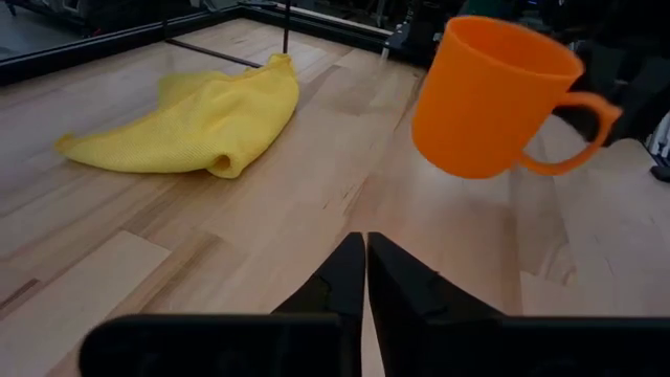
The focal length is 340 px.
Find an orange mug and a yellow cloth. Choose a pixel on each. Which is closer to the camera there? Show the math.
Orange mug: at (504, 73), depth ≈ 19.2 cm
Yellow cloth: at (215, 125), depth ≈ 30.1 cm
Depths: 19.2 < 30.1
Answer: orange mug
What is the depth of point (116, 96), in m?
0.374
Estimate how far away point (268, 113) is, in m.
0.349
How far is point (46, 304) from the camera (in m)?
0.188
